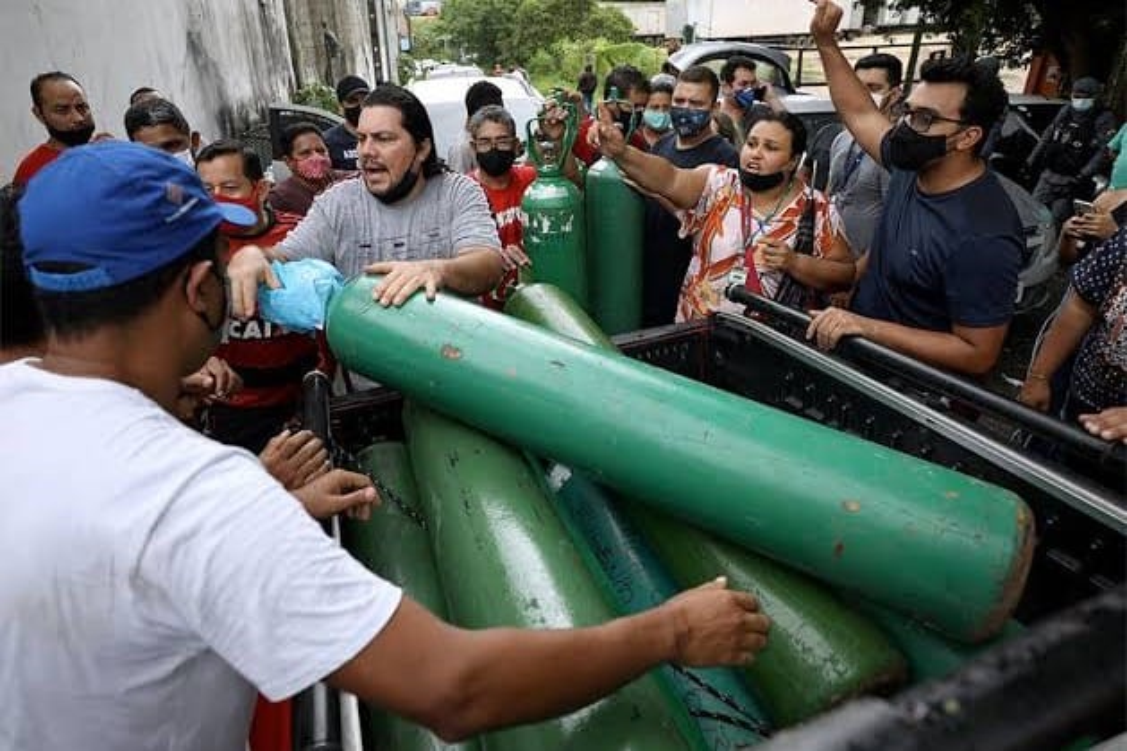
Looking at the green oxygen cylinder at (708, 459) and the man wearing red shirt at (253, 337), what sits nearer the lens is the green oxygen cylinder.
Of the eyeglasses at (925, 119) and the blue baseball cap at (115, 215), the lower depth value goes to the blue baseball cap.
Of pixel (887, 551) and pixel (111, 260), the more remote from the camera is pixel (887, 551).
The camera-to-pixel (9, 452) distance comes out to 875 mm.
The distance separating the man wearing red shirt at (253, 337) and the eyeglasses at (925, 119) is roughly 1569 mm.
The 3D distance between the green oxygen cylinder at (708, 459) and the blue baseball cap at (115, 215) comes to 818 mm.
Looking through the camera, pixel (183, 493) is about 839 mm away.
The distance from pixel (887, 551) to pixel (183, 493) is 869 mm.
